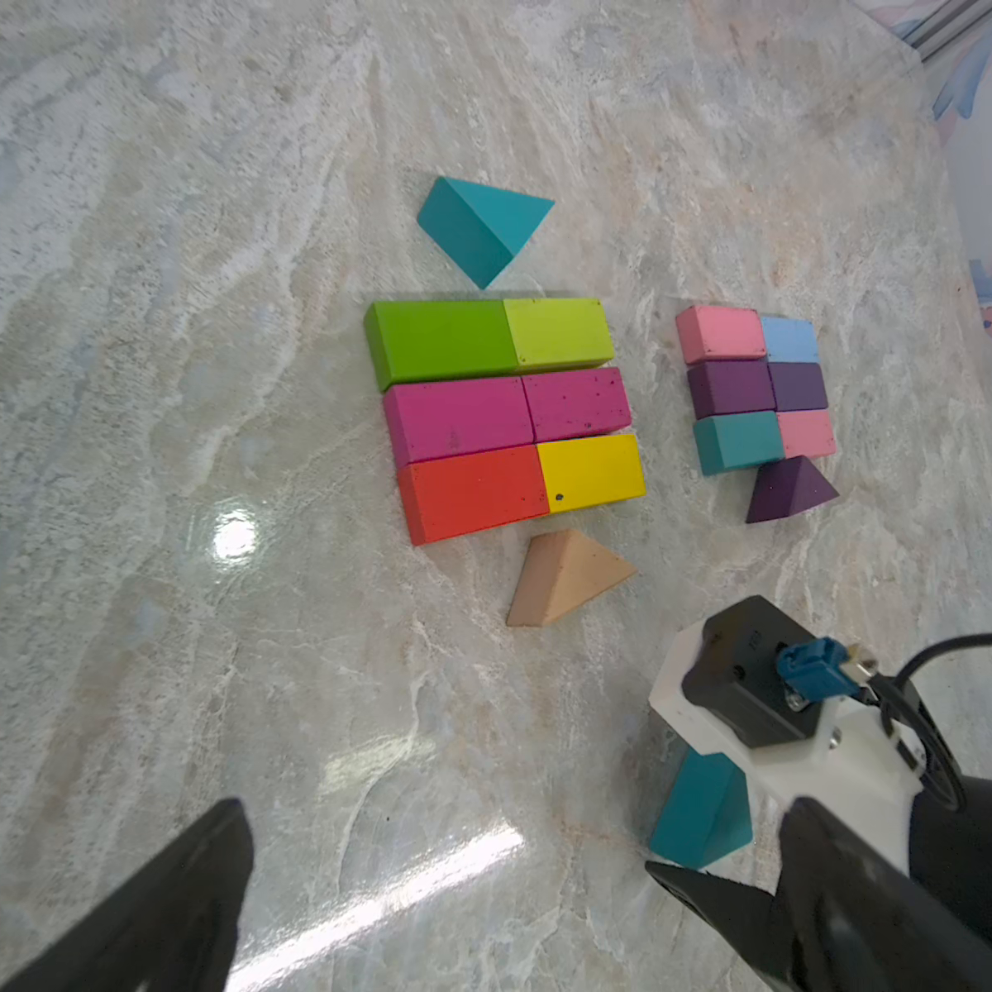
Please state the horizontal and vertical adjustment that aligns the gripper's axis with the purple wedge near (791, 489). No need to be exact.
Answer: right 158 mm, down 50 mm
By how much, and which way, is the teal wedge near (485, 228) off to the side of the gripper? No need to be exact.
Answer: left 14 mm
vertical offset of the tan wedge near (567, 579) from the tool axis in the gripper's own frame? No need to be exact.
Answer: down 39 mm
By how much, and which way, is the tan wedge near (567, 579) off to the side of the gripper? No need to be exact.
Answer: right 19 mm
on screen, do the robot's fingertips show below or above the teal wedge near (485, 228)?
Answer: below
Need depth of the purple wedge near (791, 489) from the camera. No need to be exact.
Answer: approx. 322 mm
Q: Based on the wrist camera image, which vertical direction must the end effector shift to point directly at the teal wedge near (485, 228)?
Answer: up
